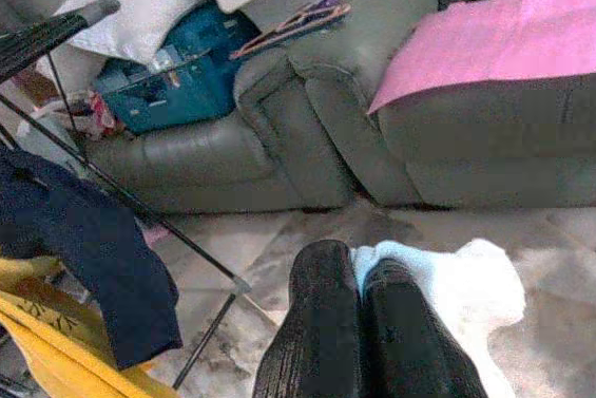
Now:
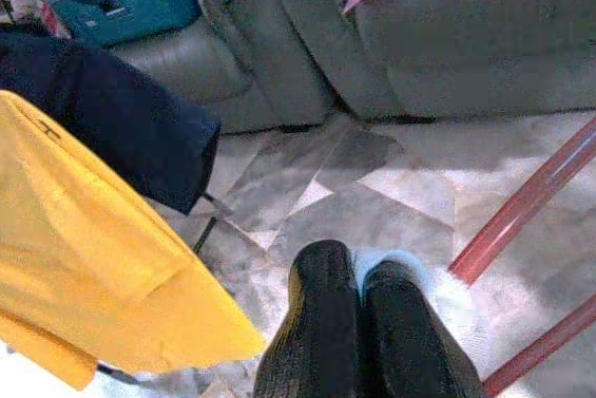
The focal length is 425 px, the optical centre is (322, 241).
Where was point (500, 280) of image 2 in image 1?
[523, 376]
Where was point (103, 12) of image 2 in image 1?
[147, 103]
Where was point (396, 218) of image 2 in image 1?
hidden
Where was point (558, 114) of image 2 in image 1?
[573, 208]
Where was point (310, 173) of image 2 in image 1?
hidden
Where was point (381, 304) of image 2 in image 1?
on the gripper
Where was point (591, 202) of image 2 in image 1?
out of view
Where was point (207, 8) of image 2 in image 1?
[241, 104]
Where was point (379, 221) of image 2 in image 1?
hidden
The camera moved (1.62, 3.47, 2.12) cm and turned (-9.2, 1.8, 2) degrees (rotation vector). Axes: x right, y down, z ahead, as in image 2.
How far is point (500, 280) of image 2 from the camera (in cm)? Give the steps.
In image 1: (523, 376)
Lens distortion: small
Without the rotation = (523, 376) rotated by (9.2, -1.8, -2) degrees = (503, 296)
Parallax in y = 296 − 280 = 16 px
Pixels from centre = 296 − 241 = 55 px
Depth = (focal length × move down − pixels from centre × move ahead) ÷ parallax = (425 × 3.47 − 55 × 2.12) ÷ 16 = (1474.75 − 116.6) ÷ 16 = 1358.15 ÷ 16 = 84.9 cm
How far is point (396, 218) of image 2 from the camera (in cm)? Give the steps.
In image 1: hidden, so can't triangulate
Depth ≈ 102.8 cm
